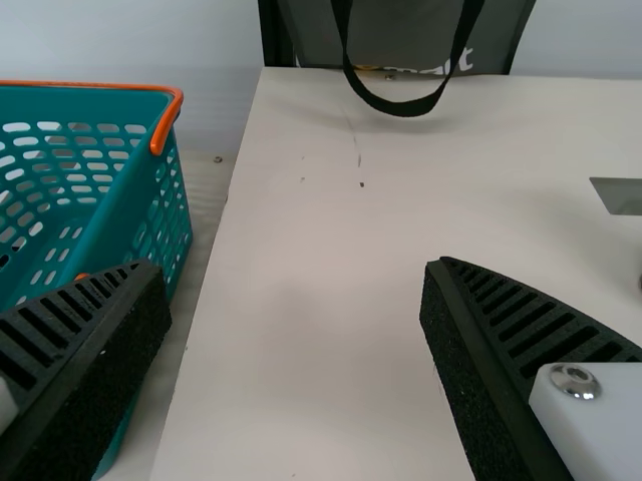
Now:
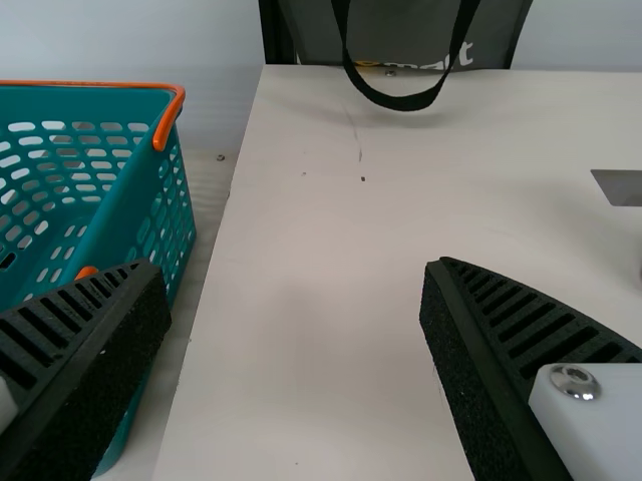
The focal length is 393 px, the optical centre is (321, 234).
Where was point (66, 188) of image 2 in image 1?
[61, 189]
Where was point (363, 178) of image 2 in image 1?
[362, 184]
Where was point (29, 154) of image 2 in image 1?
[24, 155]
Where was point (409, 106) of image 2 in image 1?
[409, 112]
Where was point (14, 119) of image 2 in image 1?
[9, 119]
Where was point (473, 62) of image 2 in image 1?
[473, 67]
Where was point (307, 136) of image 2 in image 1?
[306, 140]
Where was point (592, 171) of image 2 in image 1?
[591, 179]
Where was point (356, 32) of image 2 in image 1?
[356, 36]
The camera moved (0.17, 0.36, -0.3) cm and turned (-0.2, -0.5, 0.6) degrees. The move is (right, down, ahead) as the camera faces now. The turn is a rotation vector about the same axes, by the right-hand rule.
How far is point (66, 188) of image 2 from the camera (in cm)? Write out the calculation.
Same point in image 1: (61, 189)
Lens distortion: small
Corrected for the turn = (61, 189) rotated by (0.2, 0.5, -0.6) degrees = (65, 191)
Shift in y = 191 - 188 = 3 px, too small to triangulate
Depth by eye ≈ 51.5 cm
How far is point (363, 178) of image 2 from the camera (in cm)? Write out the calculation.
Same point in image 1: (362, 184)
Lens distortion: small
Corrected for the turn = (362, 184) rotated by (0.2, 0.5, -0.6) degrees = (365, 182)
Shift in y = 182 - 178 = 4 px, too small to triangulate
Depth by eye ≈ 38.6 cm
